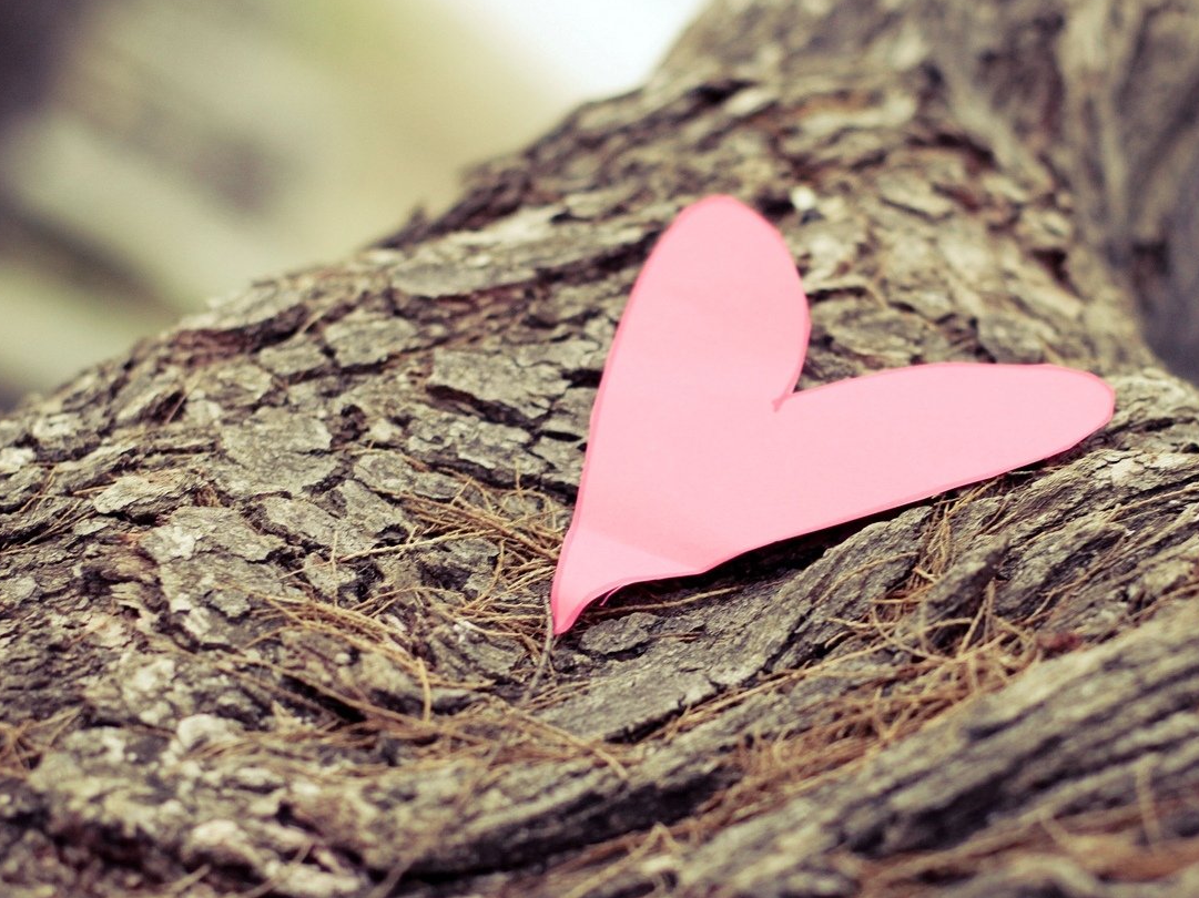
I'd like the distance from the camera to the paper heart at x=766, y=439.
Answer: 27.2 cm or so.
